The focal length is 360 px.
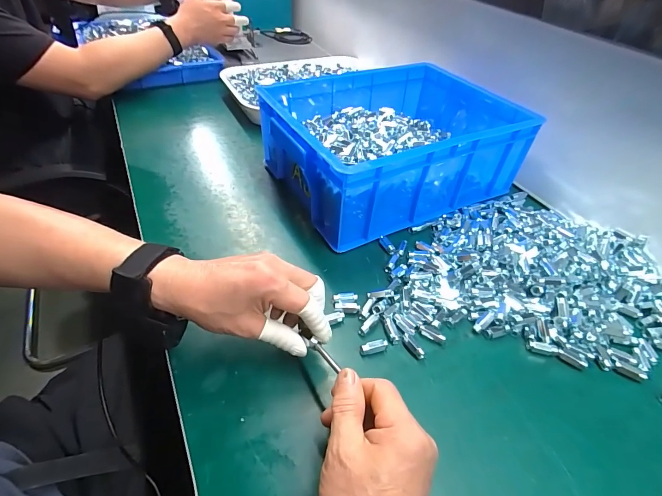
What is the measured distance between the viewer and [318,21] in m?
1.098

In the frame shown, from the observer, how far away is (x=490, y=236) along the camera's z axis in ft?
1.581

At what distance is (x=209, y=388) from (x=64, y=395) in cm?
29.3

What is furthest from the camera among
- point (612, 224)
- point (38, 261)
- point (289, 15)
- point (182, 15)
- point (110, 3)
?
point (289, 15)

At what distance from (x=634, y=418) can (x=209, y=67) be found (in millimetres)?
946

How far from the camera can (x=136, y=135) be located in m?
0.674

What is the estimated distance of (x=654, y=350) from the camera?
39.1 cm

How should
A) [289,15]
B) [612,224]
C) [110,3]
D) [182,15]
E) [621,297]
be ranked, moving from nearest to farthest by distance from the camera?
[621,297]
[612,224]
[182,15]
[110,3]
[289,15]

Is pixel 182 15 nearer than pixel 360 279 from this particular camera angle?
No

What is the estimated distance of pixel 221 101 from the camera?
0.785 metres

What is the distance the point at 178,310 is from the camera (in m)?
0.309

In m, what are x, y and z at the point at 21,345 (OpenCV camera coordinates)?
(-0.975, 0.306, 1.147)

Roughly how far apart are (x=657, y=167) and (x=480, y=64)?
14.74 inches

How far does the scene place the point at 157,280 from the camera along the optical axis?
0.308 m

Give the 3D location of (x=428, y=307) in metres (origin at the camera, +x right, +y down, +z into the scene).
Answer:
(0.109, 0.066, 0.406)

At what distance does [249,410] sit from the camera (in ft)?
1.074

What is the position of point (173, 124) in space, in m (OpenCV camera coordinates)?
(-0.308, -0.241, 0.712)

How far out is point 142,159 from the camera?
609 mm

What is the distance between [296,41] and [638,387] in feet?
3.536

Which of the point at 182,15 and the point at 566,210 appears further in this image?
the point at 182,15

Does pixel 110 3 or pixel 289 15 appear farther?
pixel 289 15

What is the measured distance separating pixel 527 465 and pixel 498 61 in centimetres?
65.2

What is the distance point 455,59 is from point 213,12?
0.530 meters
